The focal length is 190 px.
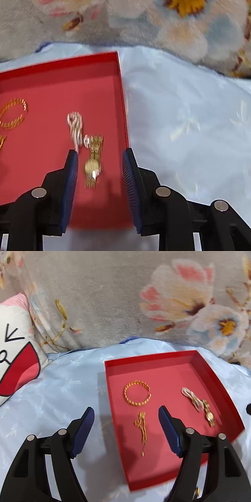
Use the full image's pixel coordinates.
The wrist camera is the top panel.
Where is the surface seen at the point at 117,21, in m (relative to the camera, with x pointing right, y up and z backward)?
(-0.010, 0.171, -0.287)

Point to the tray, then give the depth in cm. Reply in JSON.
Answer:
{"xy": [52, 63], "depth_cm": 28.9}

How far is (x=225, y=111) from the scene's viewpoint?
24.9 centimetres

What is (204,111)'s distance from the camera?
255 millimetres

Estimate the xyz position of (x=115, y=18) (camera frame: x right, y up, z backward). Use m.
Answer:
(-0.013, 0.174, -0.281)

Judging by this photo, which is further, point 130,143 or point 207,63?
point 207,63

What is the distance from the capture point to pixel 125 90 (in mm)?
291

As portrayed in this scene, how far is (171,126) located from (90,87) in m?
0.147

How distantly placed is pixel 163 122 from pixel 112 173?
9.4cm

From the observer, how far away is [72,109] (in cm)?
28.5

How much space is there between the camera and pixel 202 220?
0.072 m

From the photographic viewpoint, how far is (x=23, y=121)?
27.8 cm

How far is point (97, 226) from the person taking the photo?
18.9 centimetres

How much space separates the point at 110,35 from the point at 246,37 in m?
0.234

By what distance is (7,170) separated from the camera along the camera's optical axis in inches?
9.00

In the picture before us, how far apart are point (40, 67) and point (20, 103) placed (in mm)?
73

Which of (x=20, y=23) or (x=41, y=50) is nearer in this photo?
(x=20, y=23)

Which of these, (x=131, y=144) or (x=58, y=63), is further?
(x=58, y=63)
